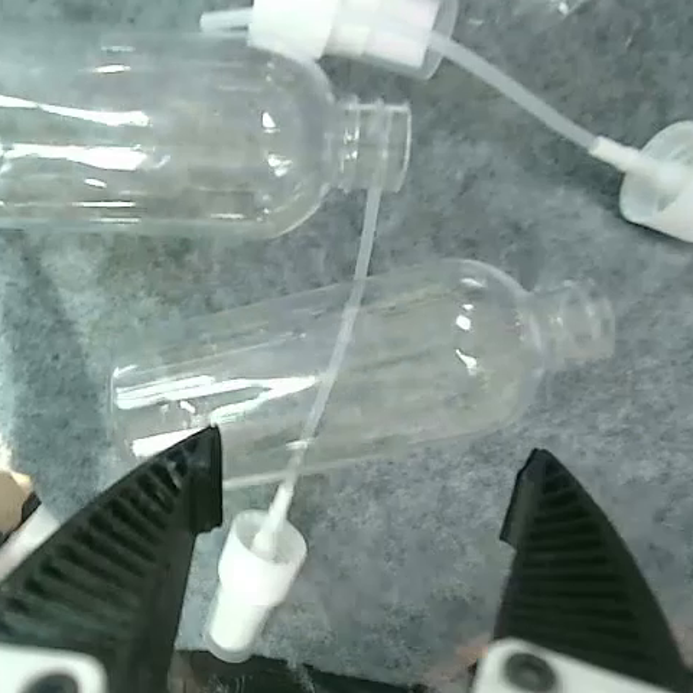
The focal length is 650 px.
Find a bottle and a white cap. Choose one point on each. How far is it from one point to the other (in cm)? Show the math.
Bottle: at (55, 126), depth ≈ 16.3 cm
White cap: at (257, 583), depth ≈ 20.0 cm
Offset across the image ≈ 13.7 cm
Depth offset = 20.0 - 16.3 = 3.7 cm
Straight-line distance = sqrt(offset across the image^2 + depth offset^2) = sqrt(13.7^2 + 3.7^2) = 14.2 cm
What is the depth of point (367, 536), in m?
0.199
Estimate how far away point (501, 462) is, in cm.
18.8
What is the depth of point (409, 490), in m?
0.193
